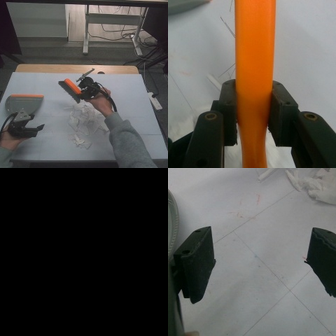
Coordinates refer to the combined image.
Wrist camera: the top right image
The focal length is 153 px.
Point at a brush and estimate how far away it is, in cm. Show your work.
Pixel: (254, 52)
Edges: (235, 84), (271, 84)
Size in the image = 271 - 235 = 36 px
Real size ≈ 2.1 cm
Distance = focal length × real size / size in the image = 153 × 2.1 / 36 = 8.9 cm
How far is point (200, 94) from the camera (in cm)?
21.4
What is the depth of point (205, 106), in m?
0.209
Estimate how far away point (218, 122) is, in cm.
6.7
